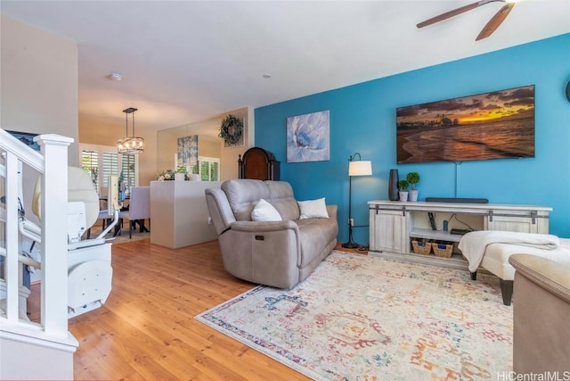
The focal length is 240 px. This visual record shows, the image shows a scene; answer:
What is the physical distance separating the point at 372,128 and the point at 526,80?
176cm

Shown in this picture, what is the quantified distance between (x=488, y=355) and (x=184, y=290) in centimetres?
227

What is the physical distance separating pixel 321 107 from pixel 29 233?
3939 millimetres

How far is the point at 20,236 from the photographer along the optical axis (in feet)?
7.36

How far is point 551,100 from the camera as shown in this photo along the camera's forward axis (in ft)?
8.83

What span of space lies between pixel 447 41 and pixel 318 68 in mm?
1518

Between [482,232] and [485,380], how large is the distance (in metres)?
1.59

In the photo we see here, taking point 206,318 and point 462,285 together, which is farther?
point 462,285

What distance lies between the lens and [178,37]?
8.61ft

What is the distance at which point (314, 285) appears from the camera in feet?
7.69

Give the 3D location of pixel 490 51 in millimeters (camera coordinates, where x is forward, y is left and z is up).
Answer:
(2953, -2519, 1705)

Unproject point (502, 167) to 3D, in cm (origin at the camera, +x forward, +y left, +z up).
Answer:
(292, -264, 28)

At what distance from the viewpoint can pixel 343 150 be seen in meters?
4.04

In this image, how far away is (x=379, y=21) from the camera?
2.40 meters

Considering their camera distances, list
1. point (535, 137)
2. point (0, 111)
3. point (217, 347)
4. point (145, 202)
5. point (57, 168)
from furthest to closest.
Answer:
point (145, 202) → point (535, 137) → point (0, 111) → point (217, 347) → point (57, 168)

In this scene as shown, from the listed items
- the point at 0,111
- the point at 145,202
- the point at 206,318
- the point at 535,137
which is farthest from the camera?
the point at 145,202

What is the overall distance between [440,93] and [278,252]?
10.1 feet

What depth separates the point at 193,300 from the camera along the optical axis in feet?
6.75

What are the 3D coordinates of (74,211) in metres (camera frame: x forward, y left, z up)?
(1.75, 1.53, -0.15)

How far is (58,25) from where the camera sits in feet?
8.04

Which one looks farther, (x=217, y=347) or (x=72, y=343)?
(x=217, y=347)

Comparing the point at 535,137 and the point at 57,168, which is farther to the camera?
the point at 535,137

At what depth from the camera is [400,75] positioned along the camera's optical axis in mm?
3543
